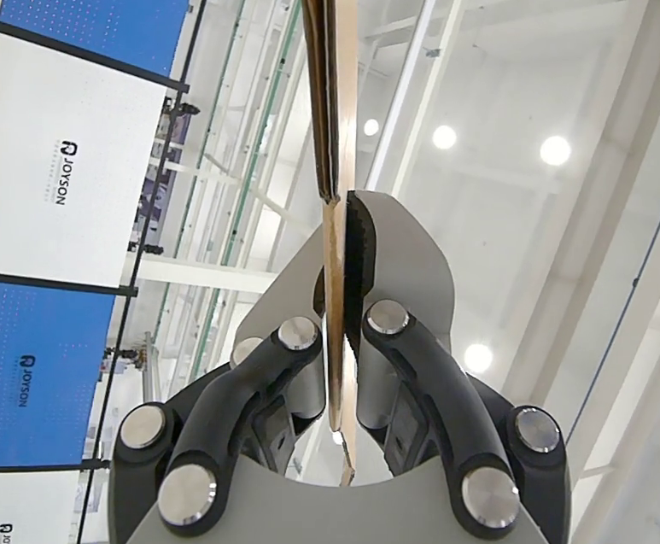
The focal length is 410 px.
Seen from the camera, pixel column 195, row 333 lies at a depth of 574 cm.
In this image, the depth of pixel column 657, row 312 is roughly 283 cm.
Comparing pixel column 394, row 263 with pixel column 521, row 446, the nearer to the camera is pixel column 521, row 446.
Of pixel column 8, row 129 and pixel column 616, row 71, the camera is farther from pixel column 616, row 71.
